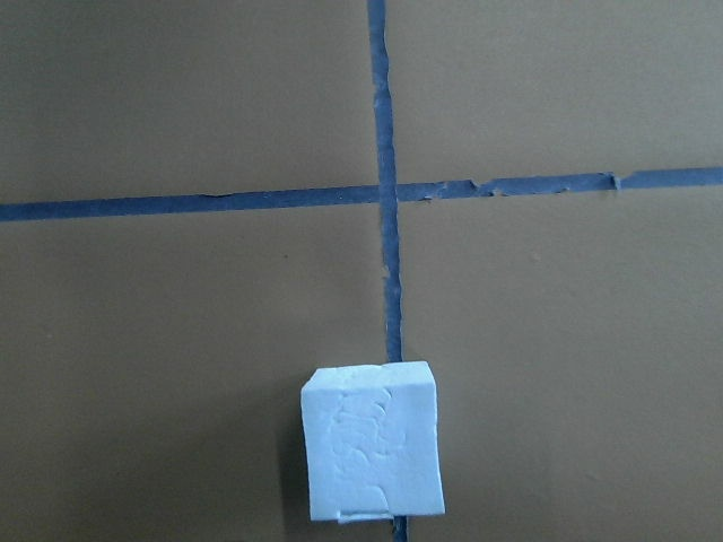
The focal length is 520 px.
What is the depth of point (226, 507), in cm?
28.9
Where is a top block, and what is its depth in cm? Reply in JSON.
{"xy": [369, 414], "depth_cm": 23.0}
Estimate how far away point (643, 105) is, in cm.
28.8
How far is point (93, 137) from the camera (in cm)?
29.4
